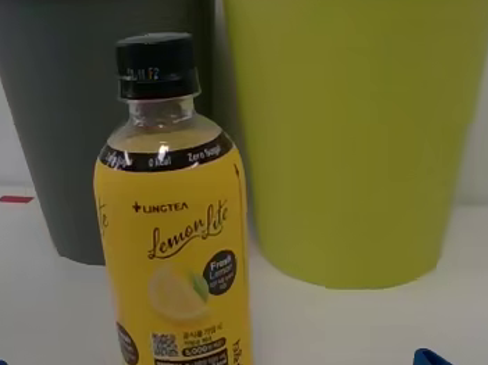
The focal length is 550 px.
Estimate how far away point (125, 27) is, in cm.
38.5
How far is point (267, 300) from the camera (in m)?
0.41
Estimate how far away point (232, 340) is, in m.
0.24
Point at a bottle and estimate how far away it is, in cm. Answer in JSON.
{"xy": [171, 201], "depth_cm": 20.3}
